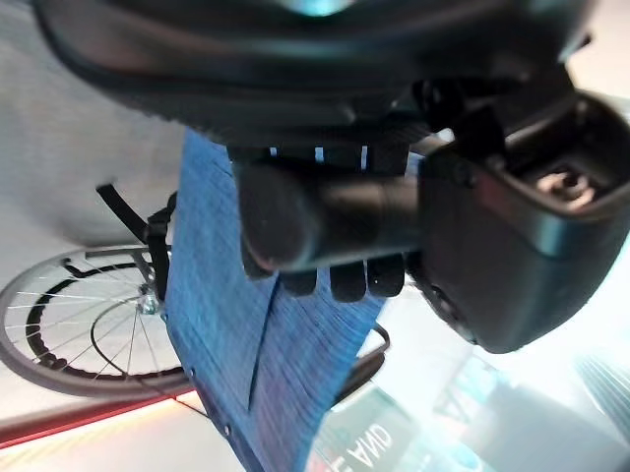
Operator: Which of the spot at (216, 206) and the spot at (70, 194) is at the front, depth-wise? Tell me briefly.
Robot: Should be the spot at (216, 206).
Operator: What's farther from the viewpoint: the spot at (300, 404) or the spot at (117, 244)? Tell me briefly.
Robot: The more distant is the spot at (117, 244).
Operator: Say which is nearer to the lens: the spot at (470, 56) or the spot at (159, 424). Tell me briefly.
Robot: That would be the spot at (470, 56).
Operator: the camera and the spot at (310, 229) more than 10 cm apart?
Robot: No
